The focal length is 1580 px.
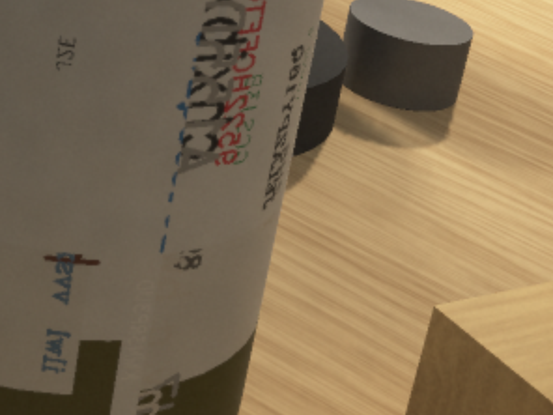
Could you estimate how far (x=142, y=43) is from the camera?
234mm

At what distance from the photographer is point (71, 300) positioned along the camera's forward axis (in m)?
0.252

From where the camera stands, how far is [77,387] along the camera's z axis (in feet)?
0.854

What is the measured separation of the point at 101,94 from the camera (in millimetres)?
236

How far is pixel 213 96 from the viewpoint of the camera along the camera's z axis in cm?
24.4

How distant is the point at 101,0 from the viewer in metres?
0.230
